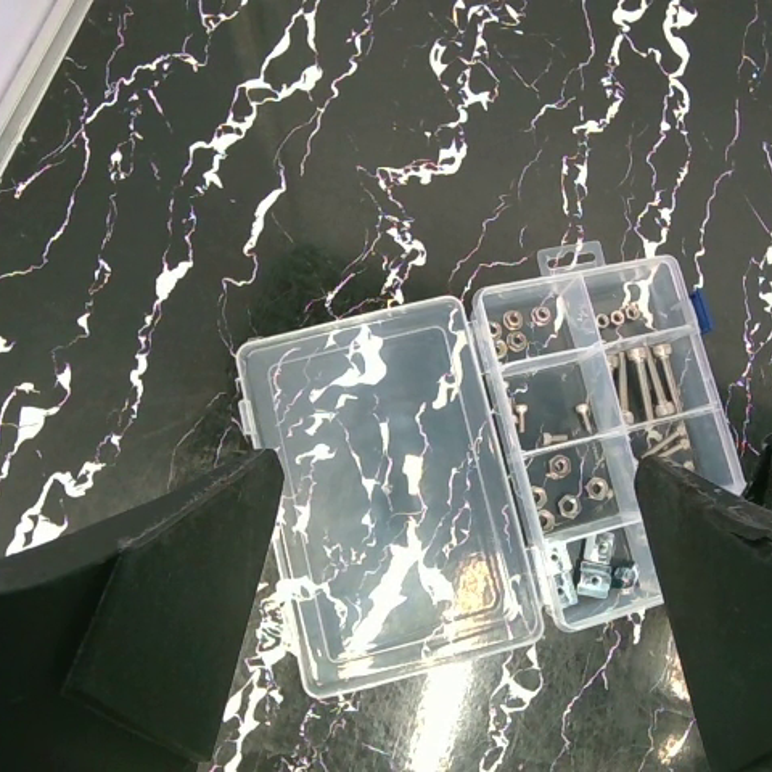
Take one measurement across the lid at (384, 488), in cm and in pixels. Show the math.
Real size ≈ 21.0 cm
Edges: (344, 321), (427, 668)
Apparent size = √((427 - 344)² + (668 - 321)²) = 357 px
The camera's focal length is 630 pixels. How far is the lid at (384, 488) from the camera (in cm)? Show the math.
Depth = focal length · real size / apparent size = 630 · 21.0 / 357 = 37.1 cm
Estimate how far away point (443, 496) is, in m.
0.377
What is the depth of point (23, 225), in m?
0.363
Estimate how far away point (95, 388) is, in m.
0.353
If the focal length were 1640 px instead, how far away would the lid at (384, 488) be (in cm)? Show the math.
Depth = focal length · real size / apparent size = 1640 · 21.0 / 357 = 96.5 cm
